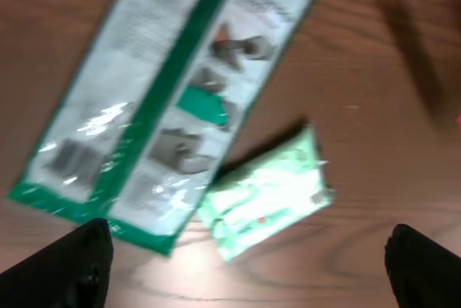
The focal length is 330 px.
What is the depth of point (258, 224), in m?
0.30
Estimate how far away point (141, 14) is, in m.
0.25
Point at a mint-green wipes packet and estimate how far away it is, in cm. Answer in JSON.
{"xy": [273, 191], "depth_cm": 30.0}
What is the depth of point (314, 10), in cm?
29.8
